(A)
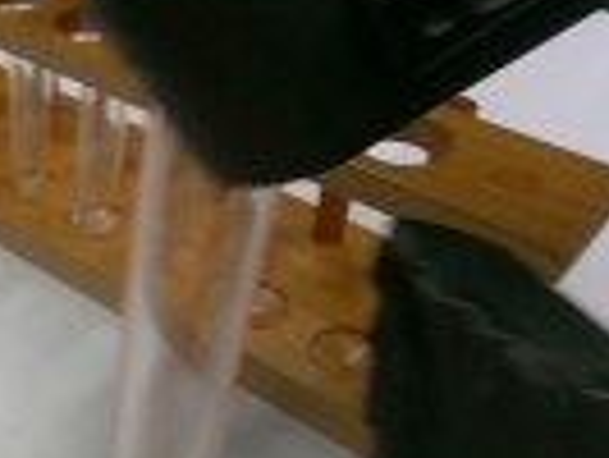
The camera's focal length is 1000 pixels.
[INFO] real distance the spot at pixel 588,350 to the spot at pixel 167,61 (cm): 3.9
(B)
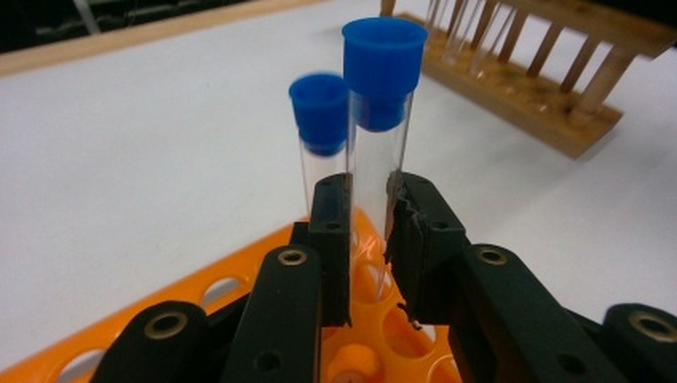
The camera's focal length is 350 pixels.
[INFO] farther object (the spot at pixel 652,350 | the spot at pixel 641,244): spot at pixel 641,244
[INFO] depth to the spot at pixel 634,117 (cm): 29.4
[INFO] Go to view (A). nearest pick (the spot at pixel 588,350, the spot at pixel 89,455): spot at pixel 588,350
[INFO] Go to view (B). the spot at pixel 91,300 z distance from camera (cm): 16.9
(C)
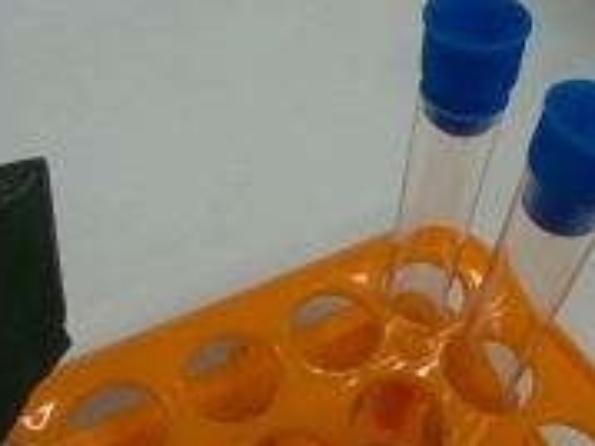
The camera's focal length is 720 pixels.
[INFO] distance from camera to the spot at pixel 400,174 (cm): 24.4
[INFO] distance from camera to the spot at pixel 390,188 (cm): 24.0
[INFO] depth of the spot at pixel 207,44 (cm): 28.4
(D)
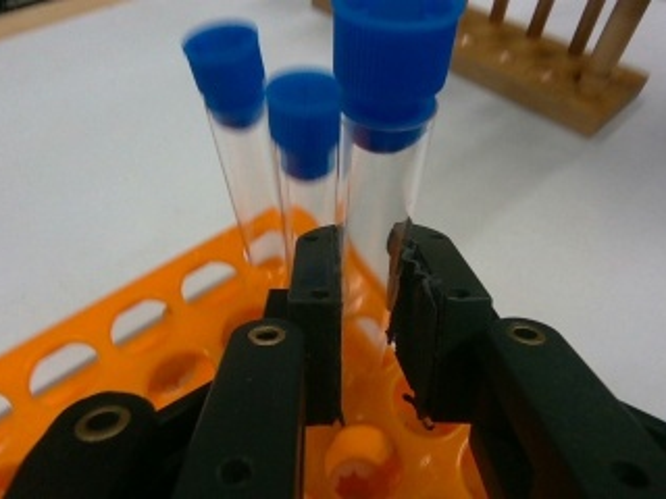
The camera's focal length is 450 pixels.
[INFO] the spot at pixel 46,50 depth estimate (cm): 32.1
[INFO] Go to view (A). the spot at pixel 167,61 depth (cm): 8.1
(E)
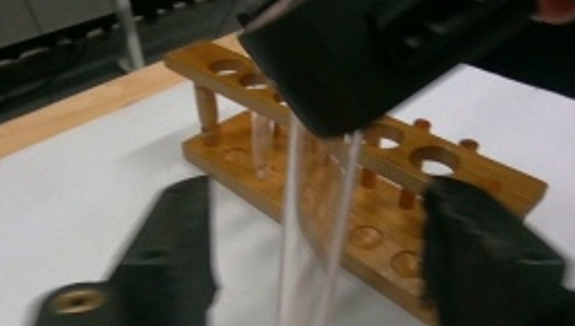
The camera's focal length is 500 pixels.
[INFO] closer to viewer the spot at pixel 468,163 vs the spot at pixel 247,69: spot at pixel 468,163
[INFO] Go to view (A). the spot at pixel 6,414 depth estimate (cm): 26.7
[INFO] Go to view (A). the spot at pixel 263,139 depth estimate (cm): 8.4
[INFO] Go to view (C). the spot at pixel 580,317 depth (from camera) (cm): 21.2
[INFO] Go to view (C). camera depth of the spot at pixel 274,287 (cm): 15.4
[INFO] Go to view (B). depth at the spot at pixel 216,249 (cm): 19.1
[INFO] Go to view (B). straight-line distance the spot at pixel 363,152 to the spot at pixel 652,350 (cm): 5.8
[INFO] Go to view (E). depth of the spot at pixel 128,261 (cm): 7.4
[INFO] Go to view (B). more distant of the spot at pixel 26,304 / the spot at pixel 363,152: spot at pixel 26,304
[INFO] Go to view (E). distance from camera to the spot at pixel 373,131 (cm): 24.8
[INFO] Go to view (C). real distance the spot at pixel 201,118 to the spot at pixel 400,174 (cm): 7.3
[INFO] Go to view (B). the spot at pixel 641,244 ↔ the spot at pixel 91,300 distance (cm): 30.4
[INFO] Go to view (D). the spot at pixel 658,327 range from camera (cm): 18.6
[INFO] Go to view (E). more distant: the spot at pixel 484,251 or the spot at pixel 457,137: spot at pixel 457,137
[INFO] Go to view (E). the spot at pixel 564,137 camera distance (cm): 38.3
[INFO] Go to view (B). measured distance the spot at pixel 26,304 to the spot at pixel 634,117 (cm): 44.0
